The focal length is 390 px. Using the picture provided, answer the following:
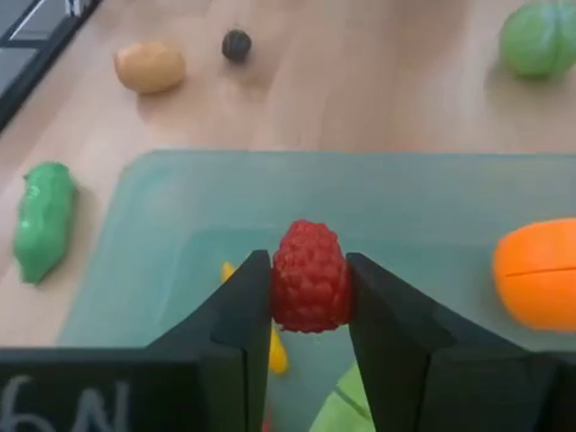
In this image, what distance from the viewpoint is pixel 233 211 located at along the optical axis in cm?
25.5

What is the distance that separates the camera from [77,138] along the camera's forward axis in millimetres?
313

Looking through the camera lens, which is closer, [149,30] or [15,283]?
[15,283]

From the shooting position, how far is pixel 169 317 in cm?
22.4

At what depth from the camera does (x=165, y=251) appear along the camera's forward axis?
0.247 meters

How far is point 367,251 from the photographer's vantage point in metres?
0.231

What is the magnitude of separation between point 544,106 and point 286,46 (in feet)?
0.659

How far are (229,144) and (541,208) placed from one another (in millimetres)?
205

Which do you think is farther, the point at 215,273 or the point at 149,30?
the point at 149,30

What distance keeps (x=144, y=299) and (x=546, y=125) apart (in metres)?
0.280

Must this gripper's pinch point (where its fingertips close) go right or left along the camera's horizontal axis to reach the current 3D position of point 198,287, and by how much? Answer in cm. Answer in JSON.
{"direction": "left", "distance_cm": 5.8}

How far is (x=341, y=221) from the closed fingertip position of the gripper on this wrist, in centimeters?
13.6

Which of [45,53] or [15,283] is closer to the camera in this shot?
[15,283]

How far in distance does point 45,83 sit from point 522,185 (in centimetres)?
41.0

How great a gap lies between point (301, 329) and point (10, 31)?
2753mm

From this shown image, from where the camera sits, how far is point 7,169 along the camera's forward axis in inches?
12.00

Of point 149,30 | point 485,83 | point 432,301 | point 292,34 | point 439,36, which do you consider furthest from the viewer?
point 149,30

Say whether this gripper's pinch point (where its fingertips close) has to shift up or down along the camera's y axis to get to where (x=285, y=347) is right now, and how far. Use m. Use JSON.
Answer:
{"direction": "down", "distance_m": 0.053}

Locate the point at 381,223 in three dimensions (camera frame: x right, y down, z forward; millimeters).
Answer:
(56, 5, 239)

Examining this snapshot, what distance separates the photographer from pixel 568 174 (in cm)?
24.1

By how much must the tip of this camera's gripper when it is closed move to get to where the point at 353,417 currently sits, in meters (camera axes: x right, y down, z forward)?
(0.022, 0.063, 0.048)

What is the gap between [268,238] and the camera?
0.242m

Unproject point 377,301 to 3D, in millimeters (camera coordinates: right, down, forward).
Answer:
(18, 17, 78)

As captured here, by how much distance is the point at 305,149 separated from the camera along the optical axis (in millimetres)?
277

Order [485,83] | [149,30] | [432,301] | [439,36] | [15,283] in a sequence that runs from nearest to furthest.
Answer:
[432,301] < [15,283] < [485,83] < [439,36] < [149,30]

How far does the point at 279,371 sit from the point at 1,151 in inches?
11.84

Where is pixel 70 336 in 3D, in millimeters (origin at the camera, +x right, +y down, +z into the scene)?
(-131, 72, 225)
